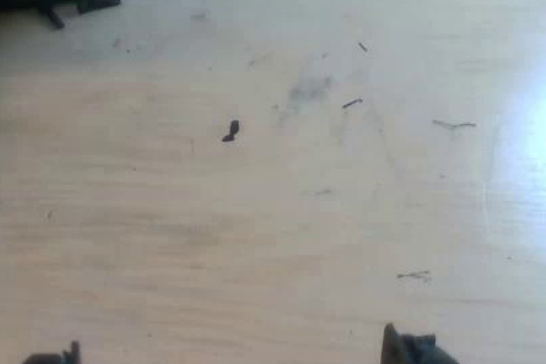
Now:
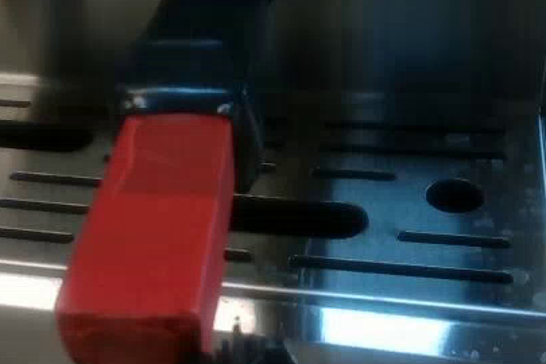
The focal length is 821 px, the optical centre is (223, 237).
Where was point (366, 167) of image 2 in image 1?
out of view
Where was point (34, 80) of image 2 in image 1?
out of view
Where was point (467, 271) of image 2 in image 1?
out of view
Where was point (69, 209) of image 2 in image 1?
out of view
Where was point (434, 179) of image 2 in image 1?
out of view
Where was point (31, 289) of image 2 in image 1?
out of view
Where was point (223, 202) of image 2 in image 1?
out of view
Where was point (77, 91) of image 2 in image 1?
out of view
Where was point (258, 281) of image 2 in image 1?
out of view
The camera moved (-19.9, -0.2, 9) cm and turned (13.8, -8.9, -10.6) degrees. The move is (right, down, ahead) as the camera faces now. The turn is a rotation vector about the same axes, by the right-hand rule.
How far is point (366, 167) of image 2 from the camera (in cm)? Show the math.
Match in image 1: out of view, so can't triangulate
Estimated depth ~ 29.7 cm
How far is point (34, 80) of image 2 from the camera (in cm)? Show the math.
Match in image 1: out of view, so can't triangulate
Estimated depth ~ 35.8 cm
